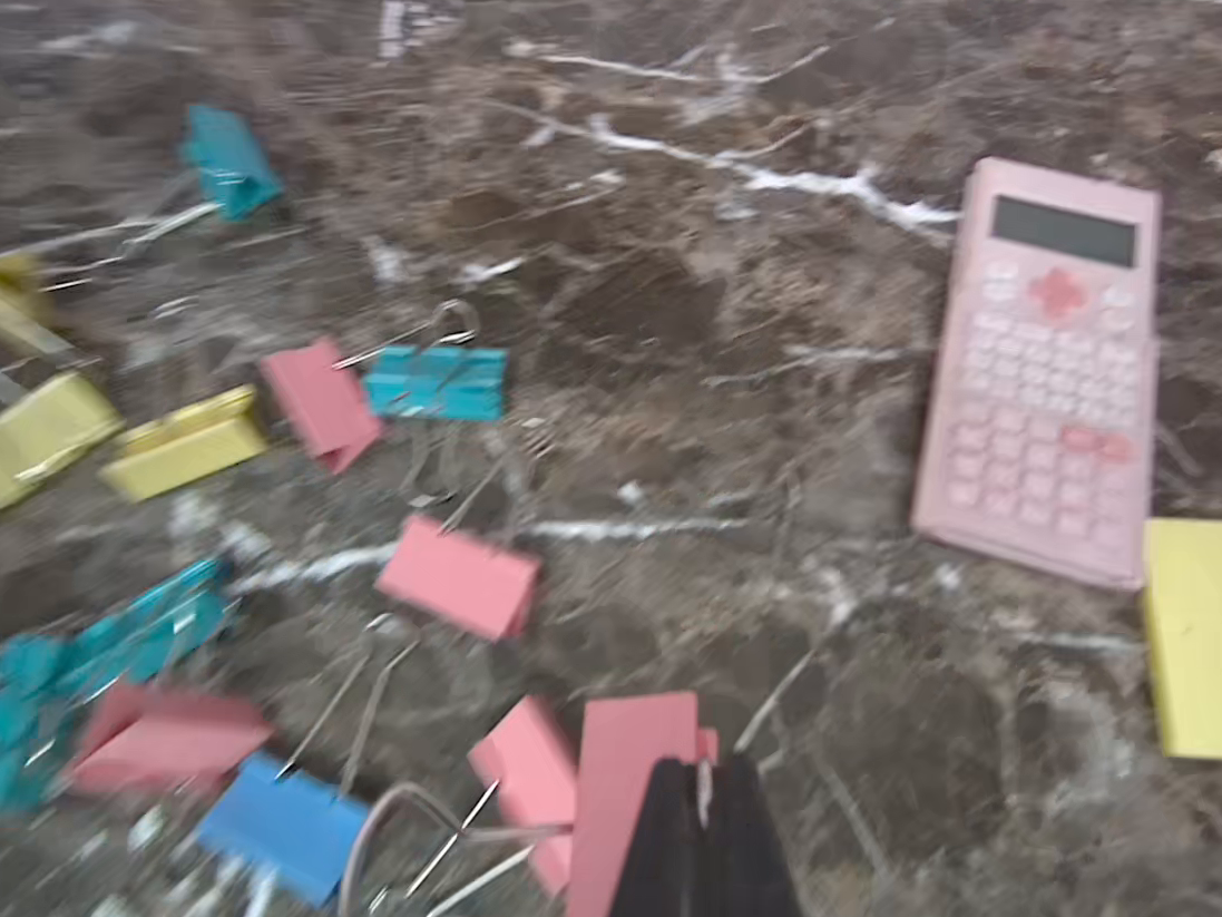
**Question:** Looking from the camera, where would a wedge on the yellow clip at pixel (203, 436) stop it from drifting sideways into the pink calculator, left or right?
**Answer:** Right

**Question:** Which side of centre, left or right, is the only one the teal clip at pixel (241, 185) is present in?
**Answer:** Left

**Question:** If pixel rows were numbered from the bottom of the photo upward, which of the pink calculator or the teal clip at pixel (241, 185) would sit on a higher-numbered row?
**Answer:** The teal clip

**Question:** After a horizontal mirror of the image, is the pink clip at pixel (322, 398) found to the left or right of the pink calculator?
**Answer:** Right

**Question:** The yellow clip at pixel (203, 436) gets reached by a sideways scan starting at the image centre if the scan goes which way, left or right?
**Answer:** Left

